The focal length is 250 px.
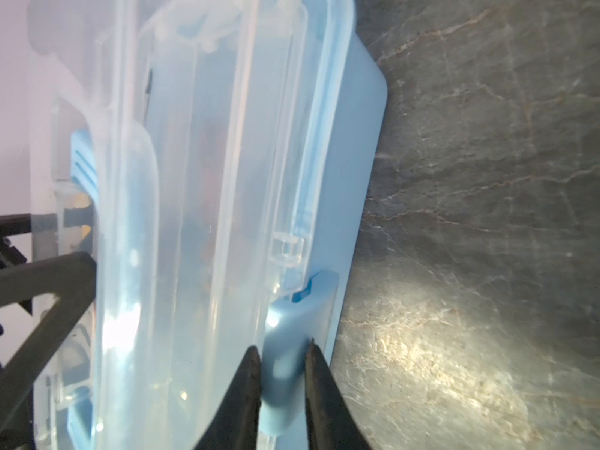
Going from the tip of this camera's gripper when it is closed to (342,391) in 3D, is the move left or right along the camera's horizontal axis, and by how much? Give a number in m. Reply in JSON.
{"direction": "right", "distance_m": 0.035}

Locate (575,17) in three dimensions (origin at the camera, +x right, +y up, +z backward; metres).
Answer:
(0.106, 0.075, -0.106)

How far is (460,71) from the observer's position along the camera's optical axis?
12.6 centimetres

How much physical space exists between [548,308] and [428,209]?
5.8 cm

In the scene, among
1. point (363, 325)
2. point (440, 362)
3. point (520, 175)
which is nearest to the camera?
point (520, 175)

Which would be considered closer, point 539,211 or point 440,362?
point 539,211

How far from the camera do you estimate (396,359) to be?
15.0 cm

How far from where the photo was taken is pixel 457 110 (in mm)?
128

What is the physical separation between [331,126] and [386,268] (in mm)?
90

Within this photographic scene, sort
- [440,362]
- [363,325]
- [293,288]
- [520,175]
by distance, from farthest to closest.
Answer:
1. [363,325]
2. [440,362]
3. [520,175]
4. [293,288]

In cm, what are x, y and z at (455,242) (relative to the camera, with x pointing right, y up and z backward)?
(7.5, -0.8, -13.1)

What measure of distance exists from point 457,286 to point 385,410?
0.082 meters

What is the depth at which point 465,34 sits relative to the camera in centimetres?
12.4

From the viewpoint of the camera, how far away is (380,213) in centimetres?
15.0

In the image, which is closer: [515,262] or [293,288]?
[293,288]

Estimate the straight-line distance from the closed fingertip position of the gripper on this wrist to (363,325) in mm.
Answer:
79

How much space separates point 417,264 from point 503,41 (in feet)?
0.333

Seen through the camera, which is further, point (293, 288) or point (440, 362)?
point (440, 362)

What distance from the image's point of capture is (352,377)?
165 millimetres

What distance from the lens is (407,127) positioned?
0.459 feet

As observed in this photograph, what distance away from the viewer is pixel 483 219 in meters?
0.125

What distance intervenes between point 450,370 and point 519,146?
0.339ft

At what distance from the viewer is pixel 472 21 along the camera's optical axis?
12.2 cm

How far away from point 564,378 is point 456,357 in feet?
0.118

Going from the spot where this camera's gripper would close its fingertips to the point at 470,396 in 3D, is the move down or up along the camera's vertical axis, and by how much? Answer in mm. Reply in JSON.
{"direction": "down", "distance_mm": 29}

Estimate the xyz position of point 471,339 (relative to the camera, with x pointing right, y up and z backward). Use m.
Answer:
(0.082, -0.051, -0.130)

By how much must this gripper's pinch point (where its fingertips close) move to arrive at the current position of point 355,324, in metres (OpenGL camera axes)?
(0.042, -0.009, -0.067)
